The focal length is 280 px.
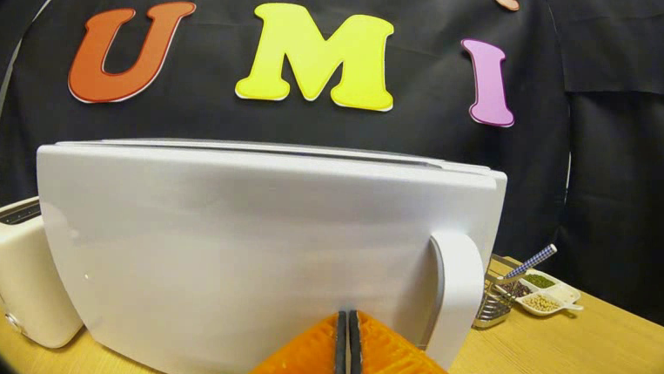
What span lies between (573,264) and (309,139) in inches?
37.62

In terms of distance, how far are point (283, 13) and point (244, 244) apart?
584 millimetres

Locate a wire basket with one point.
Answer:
[499, 295]

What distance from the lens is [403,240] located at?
134 millimetres

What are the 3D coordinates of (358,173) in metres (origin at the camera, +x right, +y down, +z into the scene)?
(0.012, -0.007, 0.127)

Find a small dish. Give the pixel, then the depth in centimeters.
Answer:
(556, 288), 34.8 centimeters

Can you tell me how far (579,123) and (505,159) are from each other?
378 mm

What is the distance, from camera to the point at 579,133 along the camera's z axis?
24.61 inches

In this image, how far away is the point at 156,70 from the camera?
0.43 m

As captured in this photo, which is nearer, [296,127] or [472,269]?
[472,269]

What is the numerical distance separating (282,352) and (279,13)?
64.0cm

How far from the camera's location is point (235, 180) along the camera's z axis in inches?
4.69

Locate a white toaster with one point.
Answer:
(20,274)

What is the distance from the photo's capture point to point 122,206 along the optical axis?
0.11 m

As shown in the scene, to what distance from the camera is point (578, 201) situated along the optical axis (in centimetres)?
64.7

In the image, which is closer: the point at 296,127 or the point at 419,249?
the point at 419,249

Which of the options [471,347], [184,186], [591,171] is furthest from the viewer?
[591,171]

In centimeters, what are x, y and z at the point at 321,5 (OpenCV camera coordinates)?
(-3.4, -46.2, 50.2)

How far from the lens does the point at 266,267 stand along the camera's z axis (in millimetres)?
127

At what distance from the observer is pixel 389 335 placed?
11.2cm
